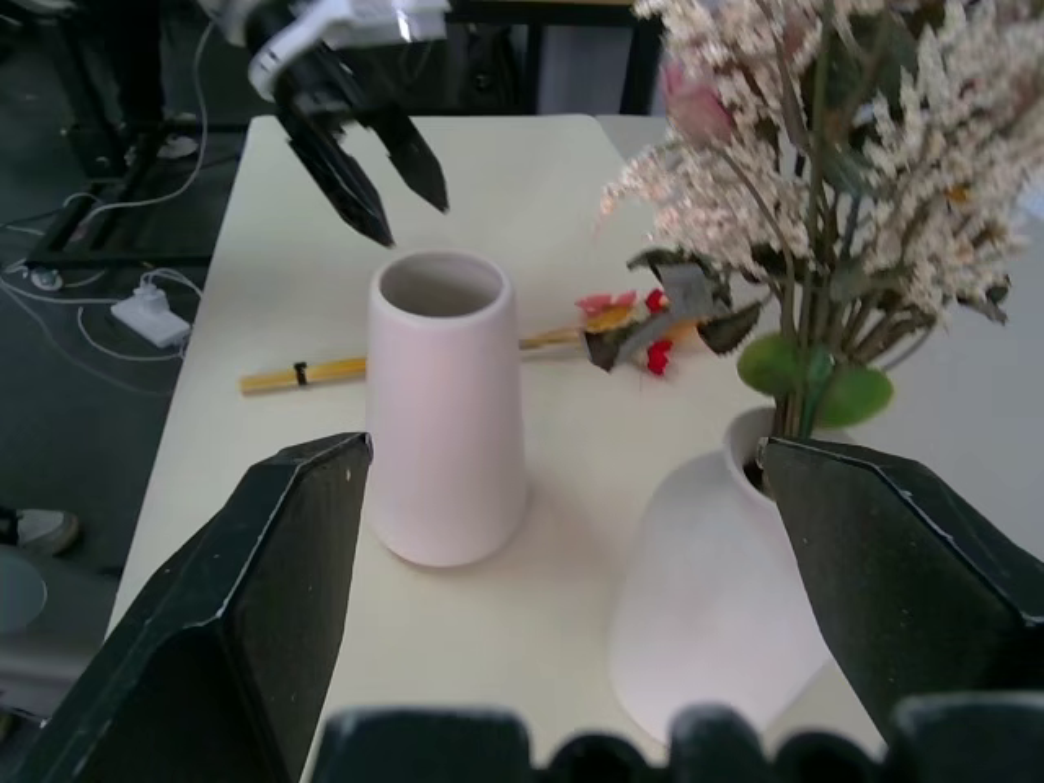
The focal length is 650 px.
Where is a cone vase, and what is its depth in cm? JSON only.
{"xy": [446, 416], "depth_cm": 25.2}
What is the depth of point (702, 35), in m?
0.147
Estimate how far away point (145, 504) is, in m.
0.324
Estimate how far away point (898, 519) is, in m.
0.071
